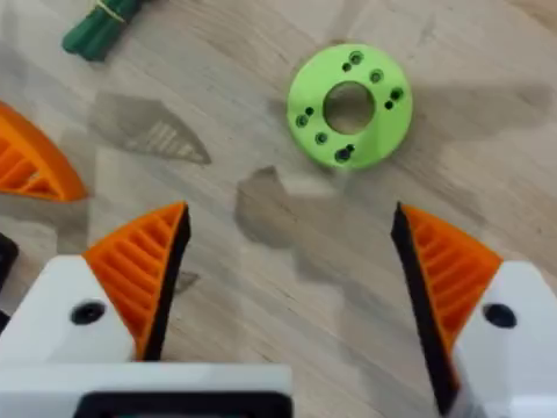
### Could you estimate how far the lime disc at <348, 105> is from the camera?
31.7cm

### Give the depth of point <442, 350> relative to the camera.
11.3cm

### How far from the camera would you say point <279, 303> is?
36.4cm

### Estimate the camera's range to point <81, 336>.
11.0cm

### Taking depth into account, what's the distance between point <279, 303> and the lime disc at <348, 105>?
17.4cm

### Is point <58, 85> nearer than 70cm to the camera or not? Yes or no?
yes

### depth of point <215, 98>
33.2cm

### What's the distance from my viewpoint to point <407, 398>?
36.8cm

